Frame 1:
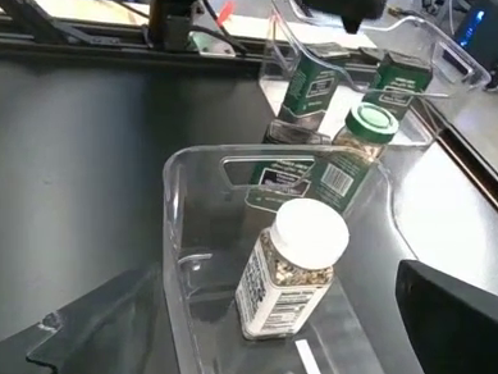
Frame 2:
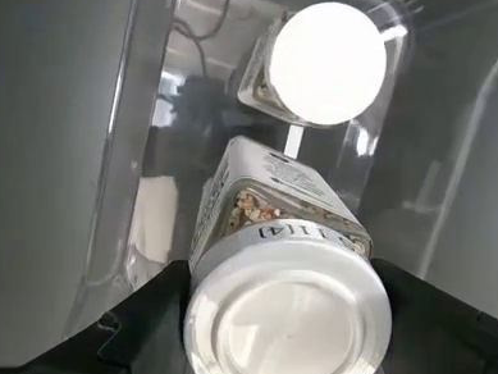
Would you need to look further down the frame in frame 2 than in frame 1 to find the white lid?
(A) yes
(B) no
(B)
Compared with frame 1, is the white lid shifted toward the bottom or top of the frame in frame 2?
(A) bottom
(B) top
(B)
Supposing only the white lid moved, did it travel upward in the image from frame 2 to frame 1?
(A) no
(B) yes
(A)
